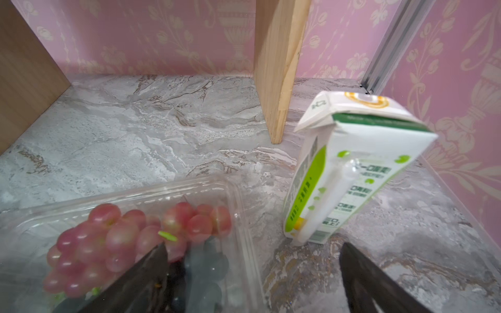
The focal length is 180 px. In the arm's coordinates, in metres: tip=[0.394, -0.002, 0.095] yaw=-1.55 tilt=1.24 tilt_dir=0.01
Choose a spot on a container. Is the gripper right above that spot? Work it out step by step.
Container: at (240, 285)
Where the gripper would land: (247, 286)
Error right in the picture ≈ -0.005 m
Error up in the picture ≈ 0.001 m
Picture right, in the arm's axes = (cos(yaw), sin(yaw)) = (cos(-1.55), sin(-1.55)) = (0.021, -1.000)
Picture up, in the arm's axes = (-sin(yaw), cos(yaw)) = (1.000, 0.021)
Move = error right * picture right + error up * picture up = -0.005 * (0.021, -1.000) + 0.001 * (1.000, 0.021) = (0.001, 0.005) m
Goal = tip + move = (0.394, -0.002) + (0.001, 0.005) = (0.395, 0.003) m
Length of the move = sqrt(0.001^2 + 0.005^2) = 0.005 m
Lined up (within 0.02 m)? 0.005 < 0.02, so yes
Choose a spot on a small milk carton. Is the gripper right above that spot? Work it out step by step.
Small milk carton: at (364, 139)
Where the gripper would land: (247, 286)
Error right in the picture ≈ 0.049 m
Error up in the picture ≈ 0.030 m
Picture right, in the arm's axes = (cos(yaw), sin(yaw)) = (cos(-1.55), sin(-1.55)) = (0.021, -1.000)
Picture up, in the arm's axes = (-sin(yaw), cos(yaw)) = (1.000, 0.021)
Move = error right * picture right + error up * picture up = 0.049 * (0.021, -1.000) + 0.030 * (1.000, 0.021) = (0.031, -0.048) m
Goal = tip + move = (0.394, -0.002) + (0.031, -0.048) = (0.425, -0.050) m
Length of the move = sqrt(0.031^2 + (-0.048)^2) = 0.057 m
Lined up (within 0.02 m)? 0.057 >= 0.02, so no
